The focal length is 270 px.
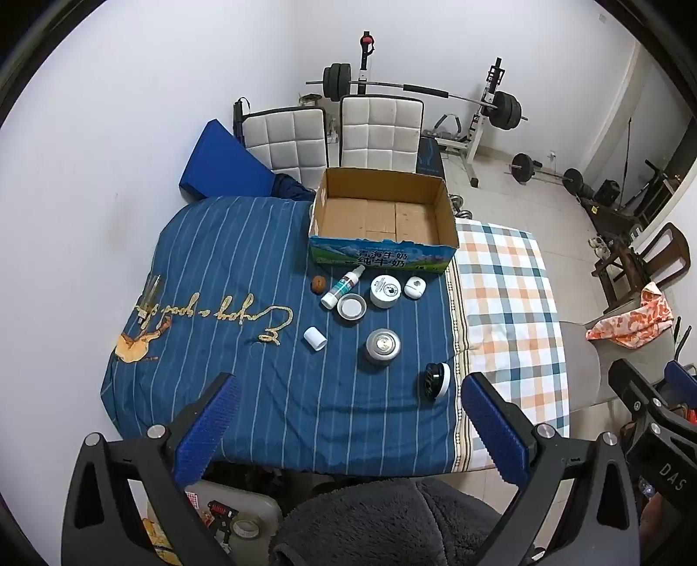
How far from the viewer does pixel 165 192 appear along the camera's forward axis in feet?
2.00

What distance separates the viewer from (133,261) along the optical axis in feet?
1.73

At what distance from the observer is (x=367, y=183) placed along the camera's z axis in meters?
0.71

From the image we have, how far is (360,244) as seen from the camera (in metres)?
0.59

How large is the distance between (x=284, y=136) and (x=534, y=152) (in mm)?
2542

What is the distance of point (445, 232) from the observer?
2.163 ft

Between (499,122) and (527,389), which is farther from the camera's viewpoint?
(499,122)

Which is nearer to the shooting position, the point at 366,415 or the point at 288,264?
the point at 366,415

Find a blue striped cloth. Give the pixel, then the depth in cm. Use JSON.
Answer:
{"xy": [244, 261], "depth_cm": 64.5}

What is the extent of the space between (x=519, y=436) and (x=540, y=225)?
2.42 meters

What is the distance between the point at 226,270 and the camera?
628 millimetres

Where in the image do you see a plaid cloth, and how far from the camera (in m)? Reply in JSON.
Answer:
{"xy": [505, 296], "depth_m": 0.635}

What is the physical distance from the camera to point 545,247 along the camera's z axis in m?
1.69

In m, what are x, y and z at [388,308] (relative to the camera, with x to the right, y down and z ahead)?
(0.088, 0.034, 0.612)

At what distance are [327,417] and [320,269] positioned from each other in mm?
349

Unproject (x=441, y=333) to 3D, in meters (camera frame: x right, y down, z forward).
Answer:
(0.210, 0.092, 0.587)

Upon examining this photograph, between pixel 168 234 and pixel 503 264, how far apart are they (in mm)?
977

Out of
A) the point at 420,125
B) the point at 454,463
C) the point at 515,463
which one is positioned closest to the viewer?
the point at 515,463

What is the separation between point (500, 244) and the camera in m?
0.71
